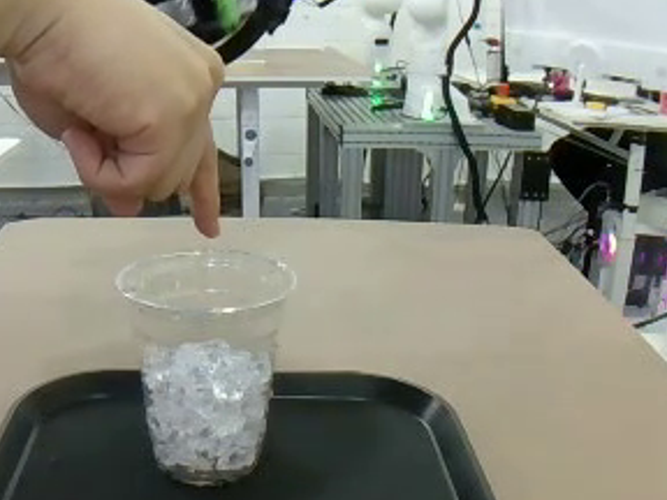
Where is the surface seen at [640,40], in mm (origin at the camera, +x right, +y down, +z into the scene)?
(918, -628, 2339)

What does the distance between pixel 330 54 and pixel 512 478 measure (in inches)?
108.59

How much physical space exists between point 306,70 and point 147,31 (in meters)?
2.14

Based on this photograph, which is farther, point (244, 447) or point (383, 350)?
point (383, 350)

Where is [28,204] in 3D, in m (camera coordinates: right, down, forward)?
(-1.388, -0.229, 3.688)

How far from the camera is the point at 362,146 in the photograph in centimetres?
242.6

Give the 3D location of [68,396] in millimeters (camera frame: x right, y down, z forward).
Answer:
(-165, 91, 501)

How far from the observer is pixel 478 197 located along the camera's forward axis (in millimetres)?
2410

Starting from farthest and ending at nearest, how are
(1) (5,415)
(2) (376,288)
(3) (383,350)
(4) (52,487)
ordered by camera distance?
(2) (376,288) → (3) (383,350) → (1) (5,415) → (4) (52,487)

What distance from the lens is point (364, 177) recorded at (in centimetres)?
275.2

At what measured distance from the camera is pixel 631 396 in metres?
0.56

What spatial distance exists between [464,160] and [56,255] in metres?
1.91

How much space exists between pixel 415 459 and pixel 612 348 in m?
0.25

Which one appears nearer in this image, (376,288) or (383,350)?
(383,350)

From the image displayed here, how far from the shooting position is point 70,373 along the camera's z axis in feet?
1.66

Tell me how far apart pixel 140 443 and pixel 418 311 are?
286mm

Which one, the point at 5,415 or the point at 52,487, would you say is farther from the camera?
the point at 5,415

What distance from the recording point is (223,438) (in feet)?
1.35

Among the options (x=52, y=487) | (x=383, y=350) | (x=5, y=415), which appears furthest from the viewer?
(x=383, y=350)

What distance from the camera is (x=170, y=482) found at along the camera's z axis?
428mm

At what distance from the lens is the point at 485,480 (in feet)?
1.39

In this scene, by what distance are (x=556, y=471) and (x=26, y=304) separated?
17.15 inches

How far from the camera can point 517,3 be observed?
2561mm
